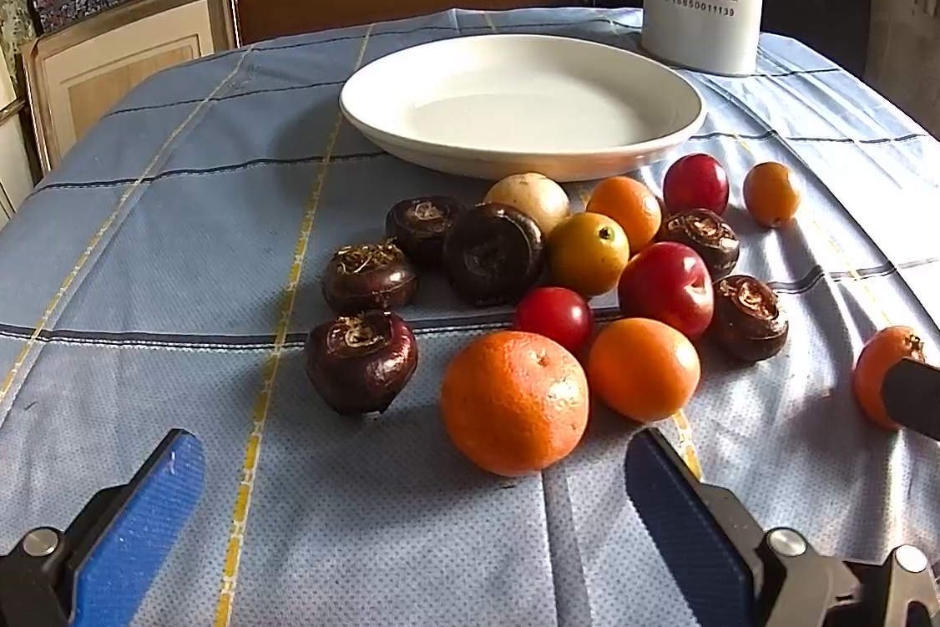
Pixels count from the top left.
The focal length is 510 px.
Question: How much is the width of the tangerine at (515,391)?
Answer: Width-wise, the tangerine at (515,391) comes in at 46 mm.

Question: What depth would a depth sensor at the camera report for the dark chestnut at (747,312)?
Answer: The distance from the camera to the dark chestnut at (747,312) is 178 mm.

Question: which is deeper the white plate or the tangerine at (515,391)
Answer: Of the two, the white plate and the tangerine at (515,391), the farther is the white plate.

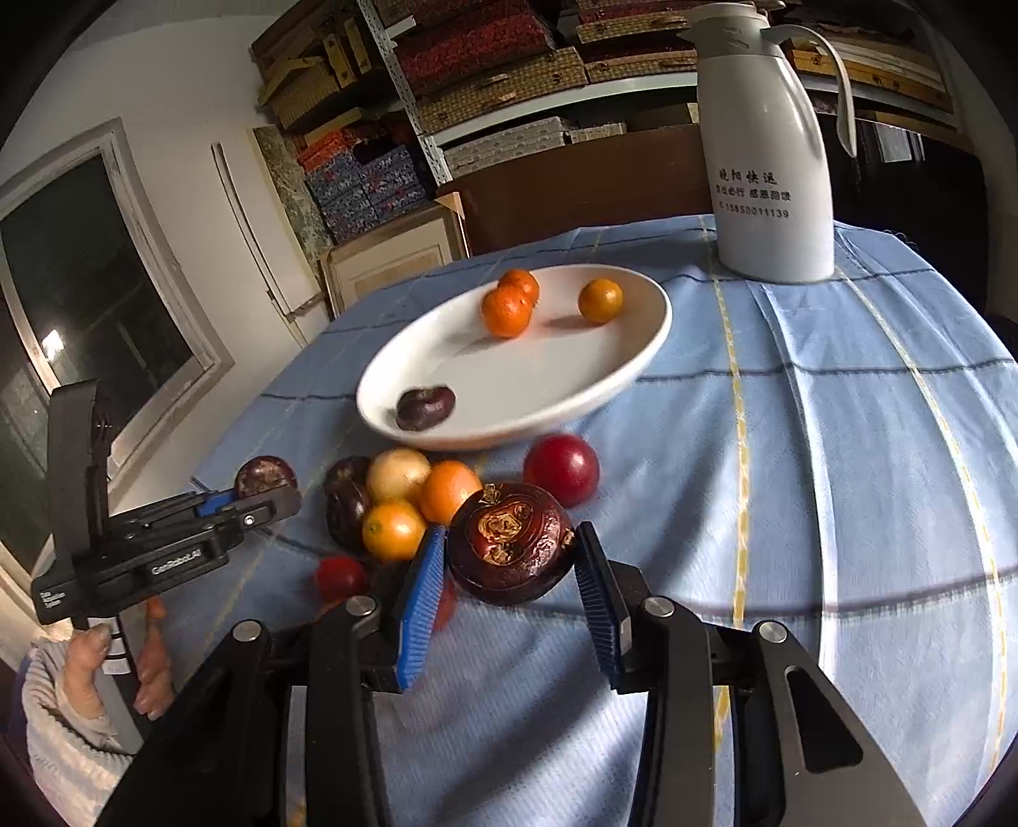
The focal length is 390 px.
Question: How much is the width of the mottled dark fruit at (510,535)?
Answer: Width-wise, the mottled dark fruit at (510,535) comes in at 40 mm.

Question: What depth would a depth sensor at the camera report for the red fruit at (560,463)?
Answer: The distance from the camera to the red fruit at (560,463) is 185 mm.

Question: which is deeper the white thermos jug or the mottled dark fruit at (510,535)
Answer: Of the two, the white thermos jug and the mottled dark fruit at (510,535), the farther is the white thermos jug.

